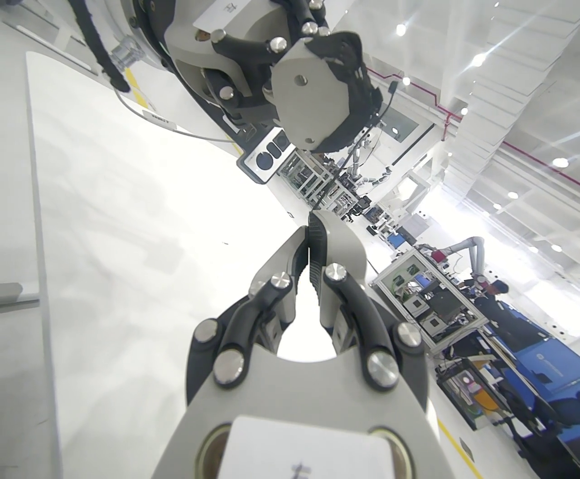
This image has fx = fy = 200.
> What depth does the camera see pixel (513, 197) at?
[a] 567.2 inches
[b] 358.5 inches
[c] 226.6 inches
[c] 226.6 inches
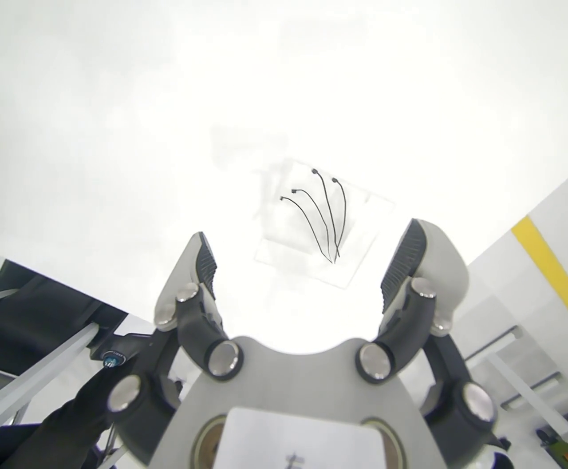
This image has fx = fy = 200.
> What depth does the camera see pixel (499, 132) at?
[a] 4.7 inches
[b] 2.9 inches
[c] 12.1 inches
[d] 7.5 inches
[d] 7.5 inches
